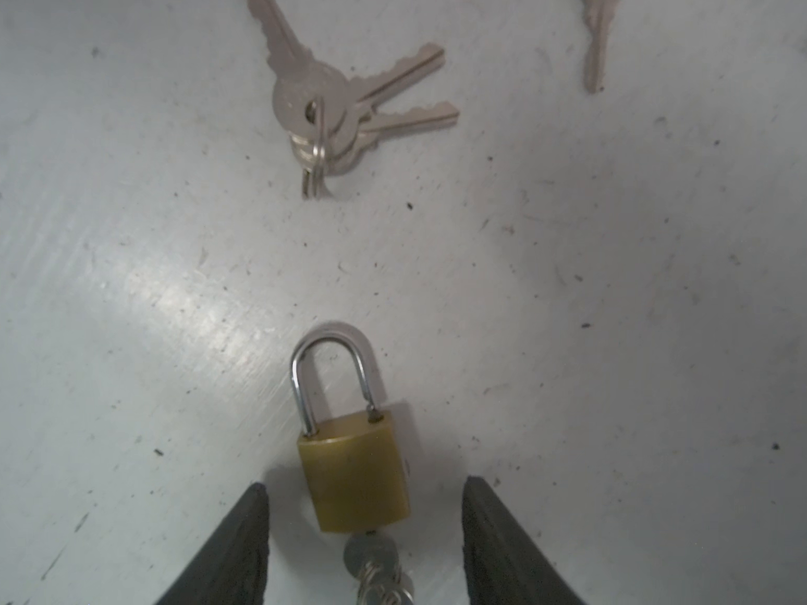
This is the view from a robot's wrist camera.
To grasp the brass padlock, the gripper must open about 1 inch.
